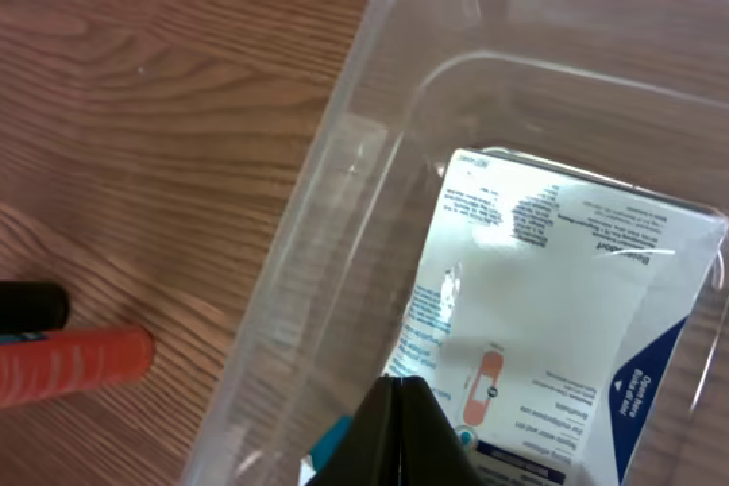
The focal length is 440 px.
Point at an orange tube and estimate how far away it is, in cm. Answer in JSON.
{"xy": [33, 366], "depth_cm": 16.7}
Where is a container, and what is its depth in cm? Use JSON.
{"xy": [659, 93], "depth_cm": 17.0}
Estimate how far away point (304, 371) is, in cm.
19.7
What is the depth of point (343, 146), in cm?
20.5
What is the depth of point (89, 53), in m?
0.260
